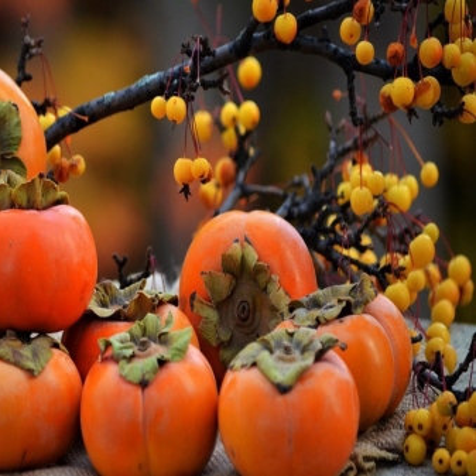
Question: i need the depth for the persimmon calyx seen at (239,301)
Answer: 610 mm.

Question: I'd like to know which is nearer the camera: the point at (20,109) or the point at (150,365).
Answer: The closer one is the point at (150,365).

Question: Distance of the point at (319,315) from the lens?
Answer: 577 mm, roughly.

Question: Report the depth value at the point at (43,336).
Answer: 580 mm, roughly.

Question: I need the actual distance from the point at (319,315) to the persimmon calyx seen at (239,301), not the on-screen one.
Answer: Around 45 mm, point to point.

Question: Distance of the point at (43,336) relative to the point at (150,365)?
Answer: Just about 62 mm.

